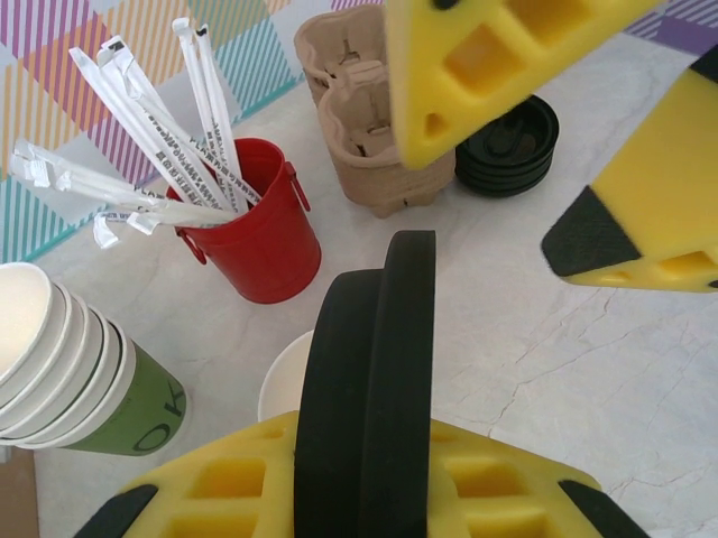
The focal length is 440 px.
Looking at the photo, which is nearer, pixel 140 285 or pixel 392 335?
pixel 392 335

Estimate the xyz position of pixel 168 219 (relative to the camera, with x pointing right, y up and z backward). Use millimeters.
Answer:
(-101, 28, -242)

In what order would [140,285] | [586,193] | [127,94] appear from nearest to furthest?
1. [586,193]
2. [127,94]
3. [140,285]

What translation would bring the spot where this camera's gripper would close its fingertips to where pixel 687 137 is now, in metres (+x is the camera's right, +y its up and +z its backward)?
(0.080, 0.067, -0.013)

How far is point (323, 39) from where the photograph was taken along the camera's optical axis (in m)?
0.447

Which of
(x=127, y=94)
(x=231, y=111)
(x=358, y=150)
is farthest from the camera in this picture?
(x=231, y=111)

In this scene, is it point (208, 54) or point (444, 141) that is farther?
point (208, 54)

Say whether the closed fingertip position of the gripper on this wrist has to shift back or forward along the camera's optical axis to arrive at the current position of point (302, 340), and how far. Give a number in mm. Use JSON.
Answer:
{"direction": "forward", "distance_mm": 162}

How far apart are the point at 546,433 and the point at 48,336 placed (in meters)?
0.310

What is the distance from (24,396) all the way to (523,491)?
249 millimetres

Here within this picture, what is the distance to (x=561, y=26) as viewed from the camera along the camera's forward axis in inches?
2.43

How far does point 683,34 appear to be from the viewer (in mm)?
525

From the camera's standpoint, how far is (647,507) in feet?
0.874

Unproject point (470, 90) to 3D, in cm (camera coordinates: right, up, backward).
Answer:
(1.9, 3.0, -7.2)

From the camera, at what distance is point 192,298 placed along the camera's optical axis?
1.410 feet

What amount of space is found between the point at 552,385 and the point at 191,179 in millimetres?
318

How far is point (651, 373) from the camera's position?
306mm

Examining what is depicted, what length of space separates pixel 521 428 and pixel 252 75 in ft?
1.711

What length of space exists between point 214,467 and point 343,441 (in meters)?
0.020

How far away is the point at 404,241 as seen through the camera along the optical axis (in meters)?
0.079

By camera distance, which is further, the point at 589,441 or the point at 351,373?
the point at 589,441

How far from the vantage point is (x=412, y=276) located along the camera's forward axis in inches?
2.79

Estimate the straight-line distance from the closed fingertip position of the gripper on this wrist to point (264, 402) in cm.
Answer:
16.0

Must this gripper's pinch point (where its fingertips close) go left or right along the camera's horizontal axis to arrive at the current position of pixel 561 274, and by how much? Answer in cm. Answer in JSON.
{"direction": "right", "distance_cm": 5.5}

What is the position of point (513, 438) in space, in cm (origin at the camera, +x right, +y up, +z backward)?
(11.1, -11.7, -30.3)

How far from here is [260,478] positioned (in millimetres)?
68

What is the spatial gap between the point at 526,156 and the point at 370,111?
0.471 ft
